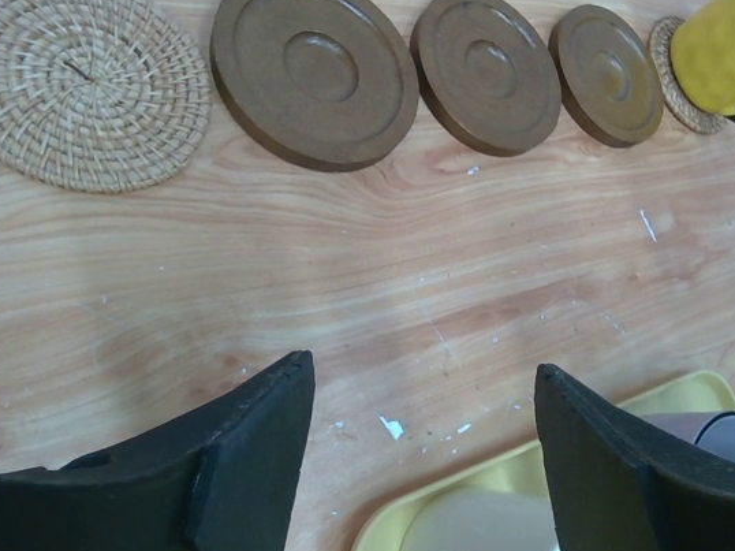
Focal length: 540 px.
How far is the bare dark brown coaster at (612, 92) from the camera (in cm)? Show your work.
True span ≈ 10.6 cm
Edges: (574, 10), (635, 143)
Apparent span = √((635 - 574)² + (143 - 10)²) = 146 px
Depth = focal length · true span / apparent span = 540 · 10.6 / 146 = 39.2 cm
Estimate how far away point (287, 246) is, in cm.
25.8
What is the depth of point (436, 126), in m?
0.315
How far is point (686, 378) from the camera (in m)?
0.366
